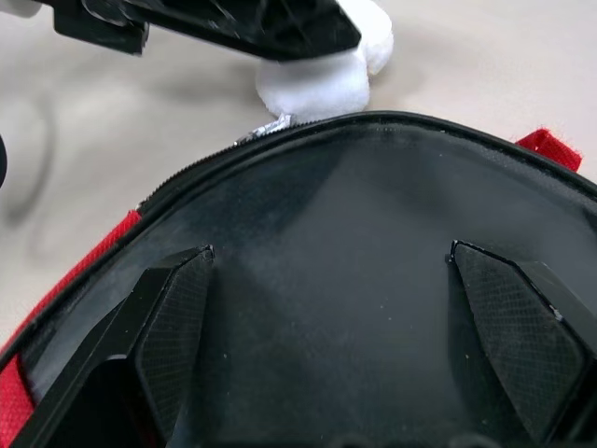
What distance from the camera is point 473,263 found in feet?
0.295

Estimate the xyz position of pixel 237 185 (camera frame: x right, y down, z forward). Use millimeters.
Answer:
(-19, -13, 122)

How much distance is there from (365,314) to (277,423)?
3.4 cm

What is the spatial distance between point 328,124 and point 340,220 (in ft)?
0.126

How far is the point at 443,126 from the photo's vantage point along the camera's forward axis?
12.9cm

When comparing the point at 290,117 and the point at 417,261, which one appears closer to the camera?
the point at 417,261

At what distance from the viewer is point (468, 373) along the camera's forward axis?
0.087 metres

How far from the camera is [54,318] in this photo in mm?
97

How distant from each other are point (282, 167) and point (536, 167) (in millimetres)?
84

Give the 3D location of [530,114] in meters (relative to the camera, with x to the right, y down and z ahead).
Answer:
(0.100, -0.046, 0.154)

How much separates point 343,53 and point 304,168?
0.162 ft

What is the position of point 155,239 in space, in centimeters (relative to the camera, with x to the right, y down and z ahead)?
(-4.1, 0.5, 11.0)

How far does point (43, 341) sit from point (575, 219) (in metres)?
0.153

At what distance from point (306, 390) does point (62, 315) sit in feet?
0.220

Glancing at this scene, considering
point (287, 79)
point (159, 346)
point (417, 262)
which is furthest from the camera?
point (287, 79)

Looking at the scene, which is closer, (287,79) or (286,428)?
(286,428)

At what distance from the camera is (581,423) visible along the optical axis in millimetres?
58

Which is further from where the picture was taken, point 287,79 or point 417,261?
point 287,79

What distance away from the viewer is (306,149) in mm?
127

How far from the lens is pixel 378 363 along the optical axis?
0.091 m

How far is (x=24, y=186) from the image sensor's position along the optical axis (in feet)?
0.538

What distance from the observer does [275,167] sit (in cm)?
12.5

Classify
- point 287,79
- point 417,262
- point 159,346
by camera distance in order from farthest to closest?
point 287,79 > point 417,262 > point 159,346
